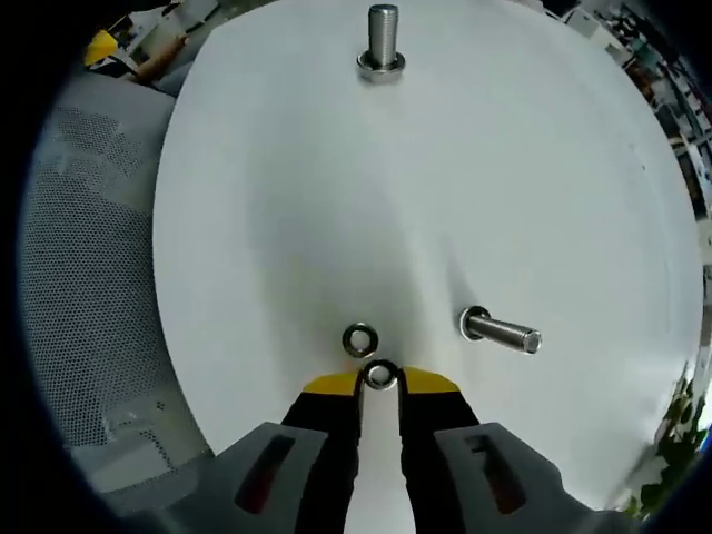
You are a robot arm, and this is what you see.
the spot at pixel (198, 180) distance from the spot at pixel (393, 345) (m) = 0.182
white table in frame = 1
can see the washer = 1
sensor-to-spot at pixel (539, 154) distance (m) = 0.133
